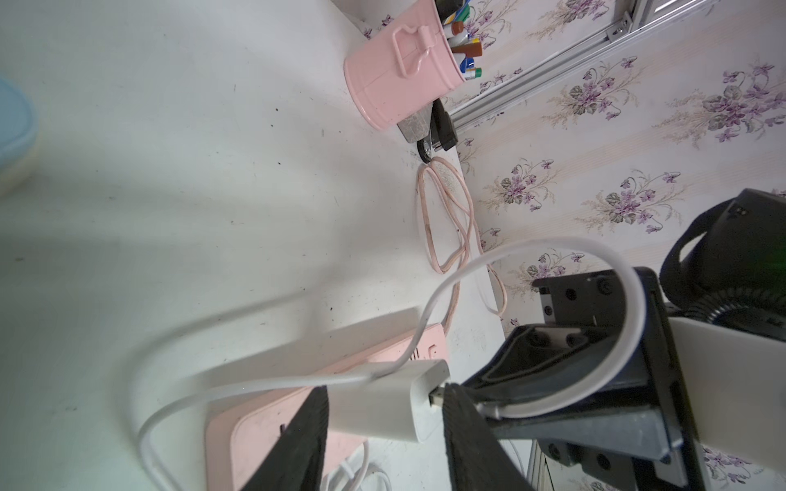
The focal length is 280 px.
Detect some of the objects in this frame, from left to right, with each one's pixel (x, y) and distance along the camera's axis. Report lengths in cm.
1. pink power strip: [239, 438]; 11.7 cm
2. white cable: [365, 472]; 19.7 cm
3. white power adapter: [396, 405]; 12.5 cm
4. pink metal bucket: [410, 64]; 28.2 cm
5. black plastic object: [445, 127]; 44.6 cm
6. pen: [455, 28]; 30.3 cm
7. pen: [473, 49]; 29.1 cm

